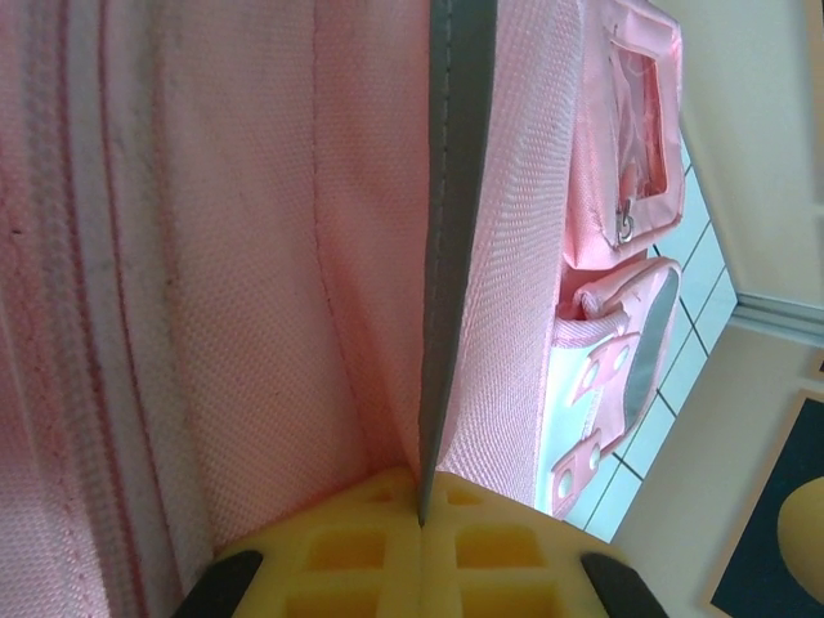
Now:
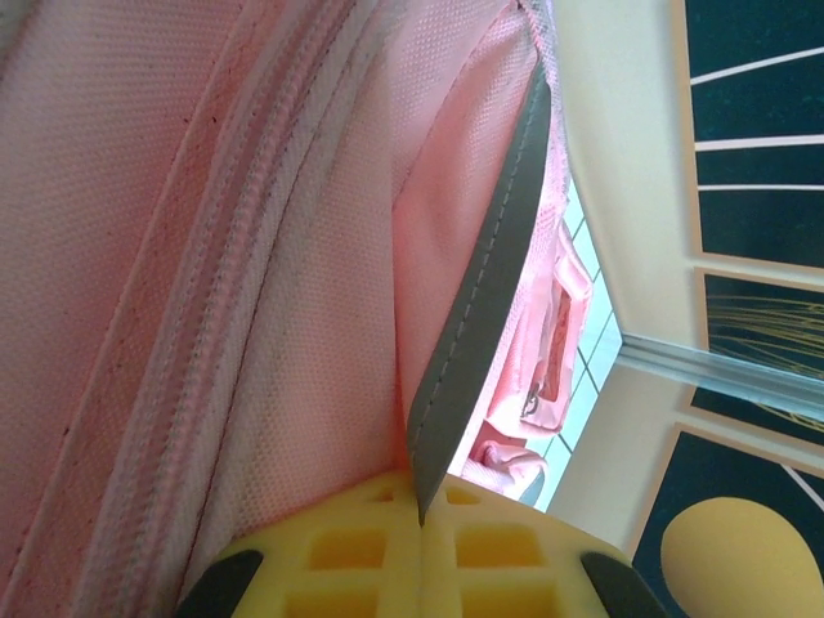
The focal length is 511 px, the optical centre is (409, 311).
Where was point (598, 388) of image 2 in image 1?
[707, 350]
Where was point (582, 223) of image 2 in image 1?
[689, 172]
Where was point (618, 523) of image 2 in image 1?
[728, 491]
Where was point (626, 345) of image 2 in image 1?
[741, 305]
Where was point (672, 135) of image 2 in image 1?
[798, 64]
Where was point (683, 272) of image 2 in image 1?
[811, 222]
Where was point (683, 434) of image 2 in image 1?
[808, 402]
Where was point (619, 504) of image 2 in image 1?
[730, 472]
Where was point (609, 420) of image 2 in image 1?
[721, 385]
